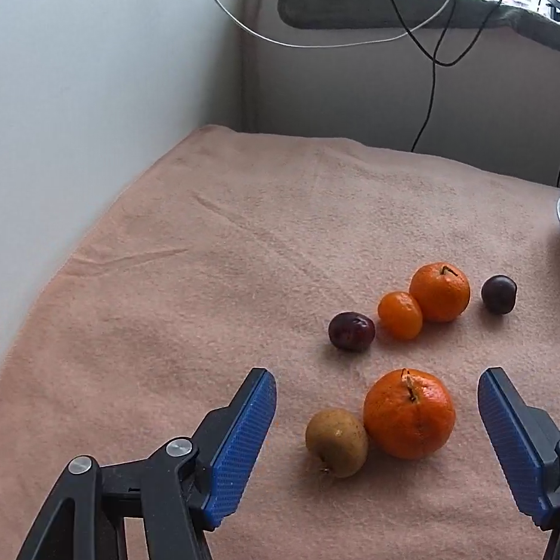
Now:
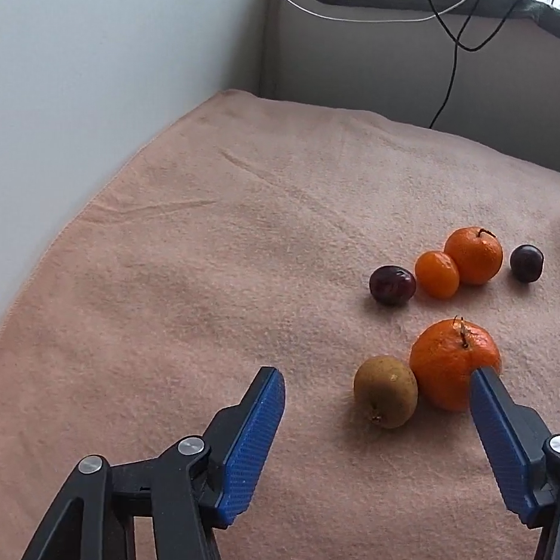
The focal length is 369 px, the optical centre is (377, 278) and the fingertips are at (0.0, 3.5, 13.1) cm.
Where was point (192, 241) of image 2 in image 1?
[164, 292]
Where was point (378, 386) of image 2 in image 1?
[324, 441]
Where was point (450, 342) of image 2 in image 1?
[398, 395]
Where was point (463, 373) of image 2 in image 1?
[410, 426]
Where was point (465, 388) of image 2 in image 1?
[415, 439]
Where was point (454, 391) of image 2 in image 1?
[403, 443]
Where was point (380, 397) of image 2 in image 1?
[327, 450]
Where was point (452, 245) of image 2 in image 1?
[416, 284]
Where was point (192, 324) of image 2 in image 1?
[163, 376]
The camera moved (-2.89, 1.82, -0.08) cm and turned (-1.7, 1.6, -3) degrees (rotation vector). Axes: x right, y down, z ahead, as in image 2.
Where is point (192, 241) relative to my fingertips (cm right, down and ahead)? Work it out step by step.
In image 1: (164, 292)
Lens distortion: too large to triangulate
Depth: about 19.9 cm
Right of the camera: about -11.0 cm
Down from the camera: about -2.2 cm
Offset = (right, down, depth) - fingertips = (-11.0, -2.2, 19.9) - (0.0, 3.5, 13.1) = (-11.0, -5.7, 6.8) cm
Between the fingers? no
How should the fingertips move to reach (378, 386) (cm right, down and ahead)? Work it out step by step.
In image 1: (324, 441)
Lens distortion: too large to triangulate
Depth: about 13.9 cm
Right of the camera = (x - centre x) * depth / focal length = (378 - 377) * 13.9 / 369 = 0.0 cm
Down from the camera = (y - centre y) * depth / focal length = (386 - 278) * 13.9 / 369 = 4.1 cm
Offset = (right, down, depth) - fingertips = (0.0, 4.1, 13.9) - (0.0, 3.5, 13.1) = (0.0, 0.6, 0.8) cm
Between the fingers? maybe
